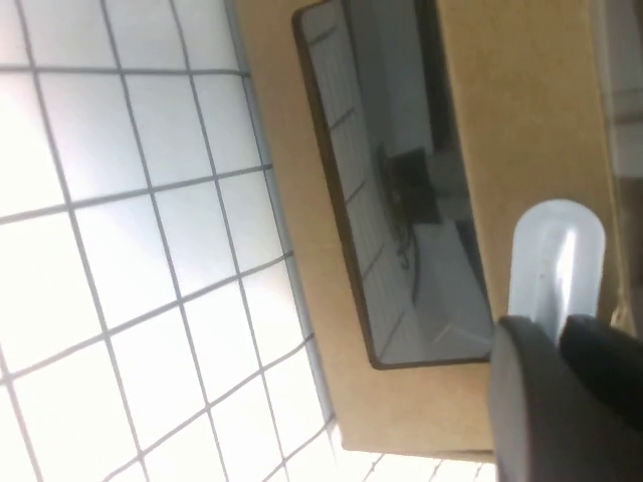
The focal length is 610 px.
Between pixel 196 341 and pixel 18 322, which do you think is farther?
pixel 196 341

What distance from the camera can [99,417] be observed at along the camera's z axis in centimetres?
22.1

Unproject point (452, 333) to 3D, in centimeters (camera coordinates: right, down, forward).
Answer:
(6.6, 4.1, 28.9)

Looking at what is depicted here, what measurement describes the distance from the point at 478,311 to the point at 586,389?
0.196 metres

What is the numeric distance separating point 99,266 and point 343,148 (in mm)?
133

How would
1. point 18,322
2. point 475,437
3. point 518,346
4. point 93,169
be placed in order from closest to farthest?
point 518,346
point 18,322
point 93,169
point 475,437

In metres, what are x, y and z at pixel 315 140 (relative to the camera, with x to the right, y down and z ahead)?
(0.001, -0.055, 0.310)

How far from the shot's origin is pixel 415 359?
0.991 ft

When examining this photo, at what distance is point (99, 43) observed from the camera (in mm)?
244

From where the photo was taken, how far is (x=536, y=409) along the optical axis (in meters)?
0.082

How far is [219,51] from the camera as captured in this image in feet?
0.997

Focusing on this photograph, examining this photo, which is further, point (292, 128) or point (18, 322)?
point (292, 128)

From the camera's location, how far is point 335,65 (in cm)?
29.7

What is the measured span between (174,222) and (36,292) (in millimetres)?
70

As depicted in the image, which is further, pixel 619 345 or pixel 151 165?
pixel 151 165

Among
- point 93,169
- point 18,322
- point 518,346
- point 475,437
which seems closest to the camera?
point 518,346

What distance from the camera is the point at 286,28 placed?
11.96 inches

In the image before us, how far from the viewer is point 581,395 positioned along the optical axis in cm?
8.6

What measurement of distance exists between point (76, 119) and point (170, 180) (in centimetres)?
4.8

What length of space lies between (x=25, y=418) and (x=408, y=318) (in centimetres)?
17.4

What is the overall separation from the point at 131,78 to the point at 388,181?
0.124 meters

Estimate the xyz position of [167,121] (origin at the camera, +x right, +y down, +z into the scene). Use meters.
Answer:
(-0.064, -0.056, 0.268)

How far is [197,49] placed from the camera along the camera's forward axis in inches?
11.44
